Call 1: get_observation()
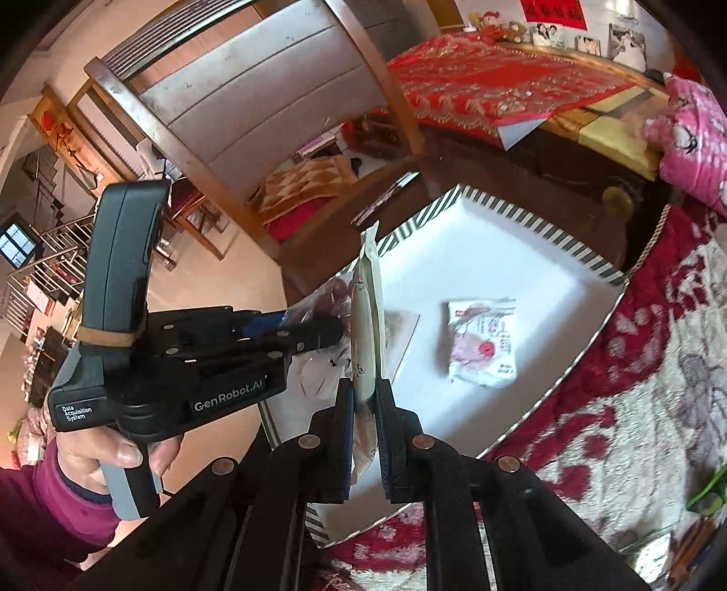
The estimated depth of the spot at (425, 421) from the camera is 21.3 cm.
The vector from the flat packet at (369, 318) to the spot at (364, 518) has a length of 17.2 cm.
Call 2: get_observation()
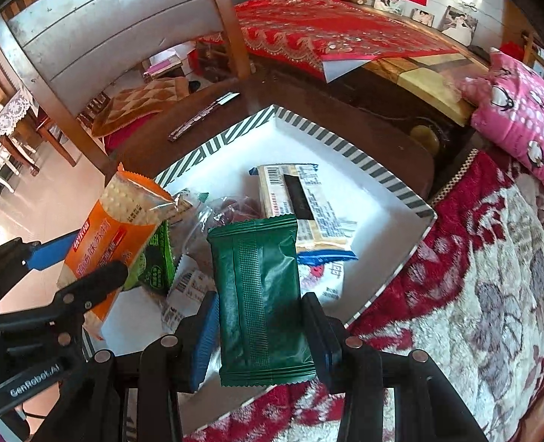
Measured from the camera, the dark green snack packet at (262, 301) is 11.3 cm away.
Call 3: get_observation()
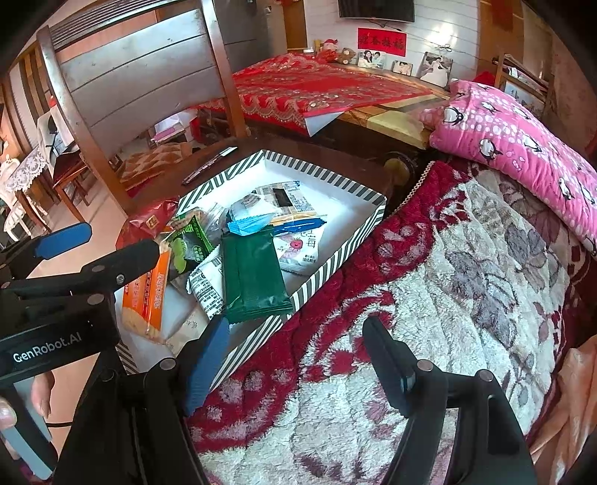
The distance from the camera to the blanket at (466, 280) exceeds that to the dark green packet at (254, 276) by 2.9 cm.
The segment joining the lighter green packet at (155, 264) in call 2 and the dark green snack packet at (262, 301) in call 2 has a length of 9.1 cm.
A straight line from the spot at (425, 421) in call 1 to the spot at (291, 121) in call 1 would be 43.3 cm long.
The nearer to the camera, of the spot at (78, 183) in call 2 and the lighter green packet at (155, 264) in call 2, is the lighter green packet at (155, 264) in call 2.
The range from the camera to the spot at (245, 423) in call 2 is 14.6 cm.
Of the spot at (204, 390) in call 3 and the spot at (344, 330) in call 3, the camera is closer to the spot at (204, 390) in call 3.
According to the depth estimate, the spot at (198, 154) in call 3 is 46.0 cm from the camera.
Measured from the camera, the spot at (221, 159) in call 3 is 42.6 cm away.
